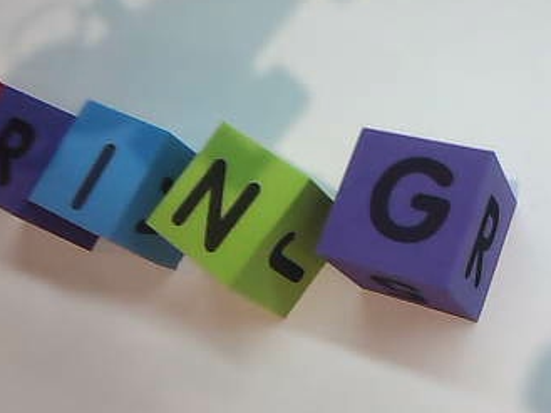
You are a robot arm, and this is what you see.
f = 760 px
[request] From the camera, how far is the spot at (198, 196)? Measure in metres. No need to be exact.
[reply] ~0.30 metres
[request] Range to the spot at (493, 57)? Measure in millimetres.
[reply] ~321 millimetres
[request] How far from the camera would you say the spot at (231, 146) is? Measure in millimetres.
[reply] ~298 millimetres
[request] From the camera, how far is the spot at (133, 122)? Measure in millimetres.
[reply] ~325 millimetres
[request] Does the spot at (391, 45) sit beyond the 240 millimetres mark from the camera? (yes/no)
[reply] yes
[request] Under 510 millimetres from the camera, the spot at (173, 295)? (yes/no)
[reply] yes
